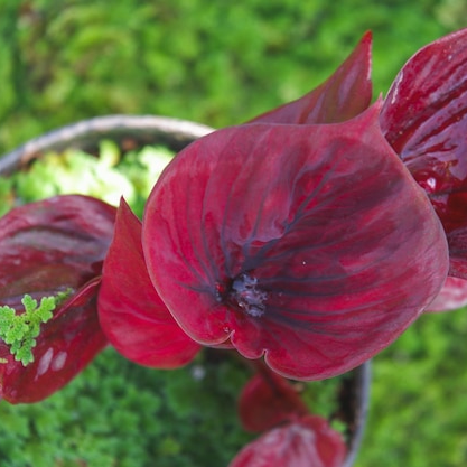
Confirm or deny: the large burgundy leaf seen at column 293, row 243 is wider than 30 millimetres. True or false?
true

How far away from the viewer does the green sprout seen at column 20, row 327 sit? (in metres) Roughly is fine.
~0.29 metres

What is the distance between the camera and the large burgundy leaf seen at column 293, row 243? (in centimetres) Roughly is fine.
~28 centimetres

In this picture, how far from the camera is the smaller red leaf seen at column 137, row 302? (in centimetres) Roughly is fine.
~30 centimetres

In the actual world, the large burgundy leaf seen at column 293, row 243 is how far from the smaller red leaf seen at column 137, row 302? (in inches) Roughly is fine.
~2 inches

